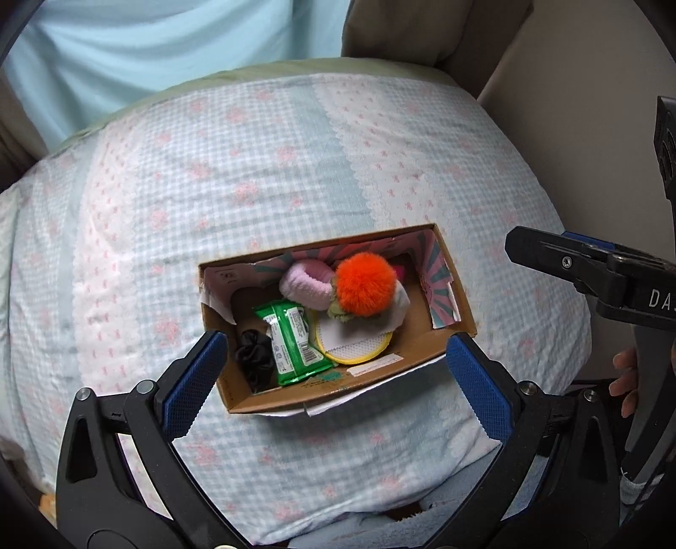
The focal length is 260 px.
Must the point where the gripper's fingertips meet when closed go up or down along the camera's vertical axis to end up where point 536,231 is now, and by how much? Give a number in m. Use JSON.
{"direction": "up", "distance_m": 0.048}

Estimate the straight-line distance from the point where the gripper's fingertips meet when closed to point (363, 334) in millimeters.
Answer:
197

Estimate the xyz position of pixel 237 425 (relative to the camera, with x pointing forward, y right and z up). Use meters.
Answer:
(0.291, -0.142, -0.233)

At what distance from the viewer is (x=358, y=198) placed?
446 millimetres

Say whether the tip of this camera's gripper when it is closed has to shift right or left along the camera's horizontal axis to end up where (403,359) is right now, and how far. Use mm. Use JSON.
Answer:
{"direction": "right", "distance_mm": 77}

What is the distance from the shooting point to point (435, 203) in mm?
470

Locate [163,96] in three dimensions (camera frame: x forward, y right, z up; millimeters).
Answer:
(459, -453, 422)

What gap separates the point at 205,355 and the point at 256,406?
6.97 inches

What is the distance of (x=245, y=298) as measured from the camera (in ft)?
1.147

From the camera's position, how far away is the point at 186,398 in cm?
7.3

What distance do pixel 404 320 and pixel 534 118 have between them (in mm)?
827

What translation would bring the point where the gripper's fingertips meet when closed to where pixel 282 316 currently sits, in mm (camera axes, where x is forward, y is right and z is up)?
(187, -71, -37)

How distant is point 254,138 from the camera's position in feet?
1.494

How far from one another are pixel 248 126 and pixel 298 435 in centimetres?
55.9

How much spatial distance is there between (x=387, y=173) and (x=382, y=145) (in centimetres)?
7.3

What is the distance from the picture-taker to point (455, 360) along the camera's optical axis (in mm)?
105

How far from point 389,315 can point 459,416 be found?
0.744ft

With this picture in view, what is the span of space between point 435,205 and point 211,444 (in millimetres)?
560

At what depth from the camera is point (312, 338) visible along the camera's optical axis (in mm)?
338

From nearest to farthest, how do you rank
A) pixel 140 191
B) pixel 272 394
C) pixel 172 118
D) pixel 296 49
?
pixel 272 394 → pixel 140 191 → pixel 172 118 → pixel 296 49

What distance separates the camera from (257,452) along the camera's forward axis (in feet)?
0.918

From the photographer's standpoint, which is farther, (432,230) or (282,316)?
(432,230)

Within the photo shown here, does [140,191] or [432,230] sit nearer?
[432,230]

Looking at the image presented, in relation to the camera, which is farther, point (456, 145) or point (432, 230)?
point (456, 145)

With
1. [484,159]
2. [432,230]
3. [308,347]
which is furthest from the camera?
[484,159]

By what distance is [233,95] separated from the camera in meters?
0.479

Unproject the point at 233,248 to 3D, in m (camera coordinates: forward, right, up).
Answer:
(0.380, -0.164, 0.016)
